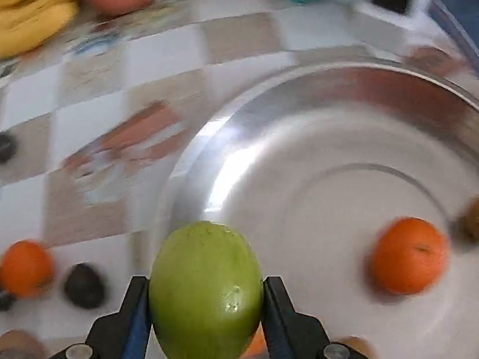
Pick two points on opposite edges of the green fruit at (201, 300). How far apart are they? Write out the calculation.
True span ≈ 3.5 cm
Edge pixels: (149, 300), (261, 300)
Span in pixels = 261 − 149 = 112 px
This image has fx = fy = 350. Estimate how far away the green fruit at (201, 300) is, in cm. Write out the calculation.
Distance = focal length × true span / span in pixels = 350 × 3.5 / 112 = 10.9 cm
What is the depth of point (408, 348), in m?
0.150
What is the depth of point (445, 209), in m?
0.177
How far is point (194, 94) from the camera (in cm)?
25.1
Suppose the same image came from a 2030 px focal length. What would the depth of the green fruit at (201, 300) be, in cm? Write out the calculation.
Distance = focal length × true span / span in pixels = 2030 × 3.5 / 112 = 63.4 cm
